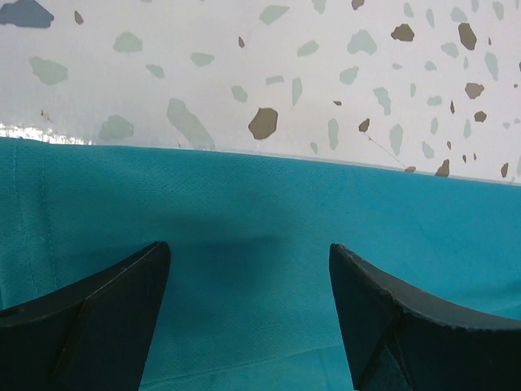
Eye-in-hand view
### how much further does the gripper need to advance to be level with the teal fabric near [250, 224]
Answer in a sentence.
The remaining forward travel before the fingers are even with the teal fabric near [250, 224] is 1.8 centimetres.

